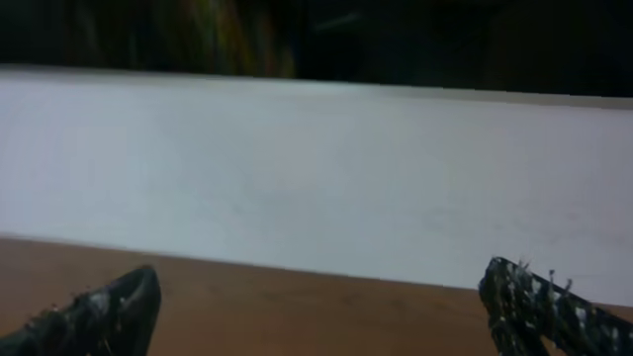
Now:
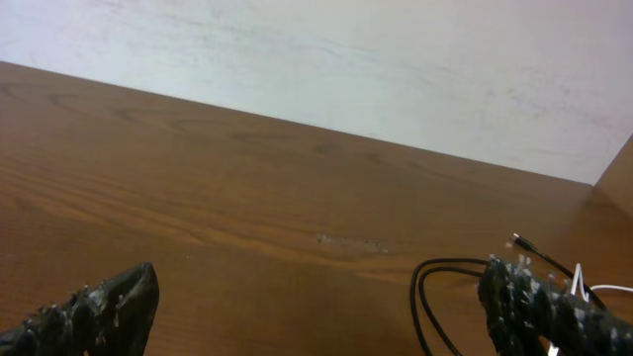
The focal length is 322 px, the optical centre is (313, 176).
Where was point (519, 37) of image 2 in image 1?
[507, 178]
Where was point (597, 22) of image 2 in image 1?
[571, 160]
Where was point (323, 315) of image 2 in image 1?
out of view
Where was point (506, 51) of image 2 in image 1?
[499, 191]
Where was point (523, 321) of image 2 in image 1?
on the gripper
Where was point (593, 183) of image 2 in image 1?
out of view
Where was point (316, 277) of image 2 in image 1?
out of view
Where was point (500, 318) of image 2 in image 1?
on the gripper
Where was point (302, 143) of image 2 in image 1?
[325, 293]
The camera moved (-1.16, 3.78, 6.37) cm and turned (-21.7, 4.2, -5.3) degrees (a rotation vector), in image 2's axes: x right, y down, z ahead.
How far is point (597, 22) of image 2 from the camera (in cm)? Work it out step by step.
Same point in image 1: (571, 160)
Lens distortion: small
With the camera's turn undone = (571, 160) rotated by (21.7, -4.2, 5.3) degrees = (559, 59)
Disparity in x = 559 − 597 = -38 px
Pixels from centre = 559 − 313 = 246 px
Depth = (focal length × move right − pixels from centre × move ahead) / disparity = (322 × (-1.16) − 246 × 6.37) / (-38) = (-373.52 − 1567.02) / (-38) = -1940.54 / (-38) = 51.1 cm
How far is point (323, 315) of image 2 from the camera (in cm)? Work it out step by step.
Same point in image 1: out of view, so can't triangulate
Depth by eye ≈ 27.6 cm
